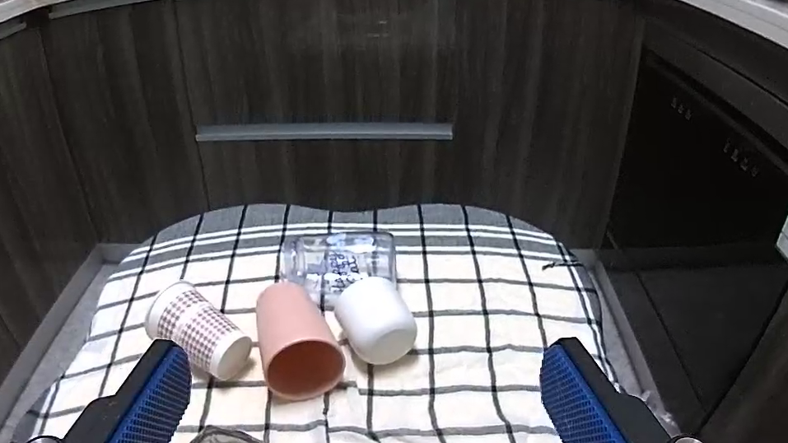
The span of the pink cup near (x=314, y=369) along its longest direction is 5 inches.
